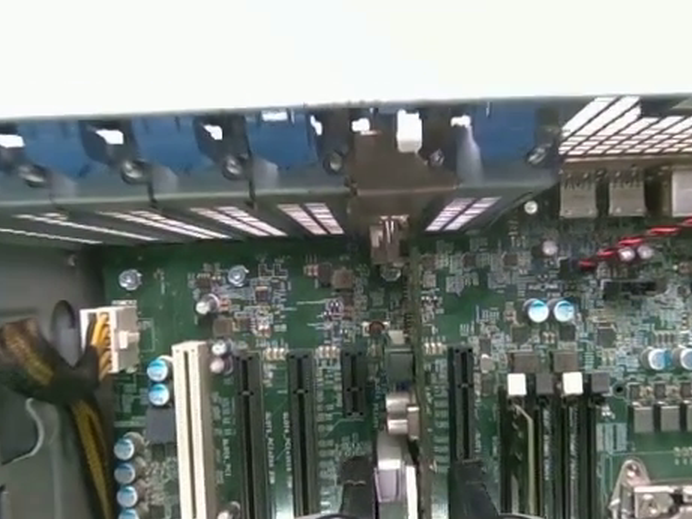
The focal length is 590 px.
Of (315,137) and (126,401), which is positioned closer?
(315,137)

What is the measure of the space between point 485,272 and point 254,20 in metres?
0.164

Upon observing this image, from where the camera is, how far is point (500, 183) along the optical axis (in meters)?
0.121

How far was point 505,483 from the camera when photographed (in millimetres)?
217

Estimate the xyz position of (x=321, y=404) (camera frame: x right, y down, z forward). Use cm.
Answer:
(-0.9, 5.6, 22.7)

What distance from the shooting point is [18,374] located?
165 millimetres

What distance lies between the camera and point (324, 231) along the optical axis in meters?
0.210

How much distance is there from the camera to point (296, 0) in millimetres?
80

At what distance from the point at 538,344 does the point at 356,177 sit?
13.4 cm

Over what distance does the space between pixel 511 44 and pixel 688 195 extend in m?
0.151

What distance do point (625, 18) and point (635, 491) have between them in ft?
0.651

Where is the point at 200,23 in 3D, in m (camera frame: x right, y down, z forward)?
(-0.019, -0.031, 0.081)

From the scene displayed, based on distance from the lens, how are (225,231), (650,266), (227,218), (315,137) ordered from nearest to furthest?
(315,137) < (227,218) < (225,231) < (650,266)

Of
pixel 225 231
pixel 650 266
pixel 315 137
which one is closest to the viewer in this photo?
pixel 315 137

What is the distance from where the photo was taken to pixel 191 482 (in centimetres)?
21.6

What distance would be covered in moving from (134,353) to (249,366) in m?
0.044

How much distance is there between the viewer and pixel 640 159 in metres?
0.191

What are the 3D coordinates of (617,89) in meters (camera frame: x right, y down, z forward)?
(0.036, -0.023, 0.078)

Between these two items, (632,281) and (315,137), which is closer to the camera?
(315,137)

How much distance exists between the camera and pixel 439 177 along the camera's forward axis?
0.397ft

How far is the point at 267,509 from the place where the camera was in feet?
0.740

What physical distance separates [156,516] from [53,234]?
11.8 centimetres

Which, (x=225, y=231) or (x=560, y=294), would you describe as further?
(x=560, y=294)
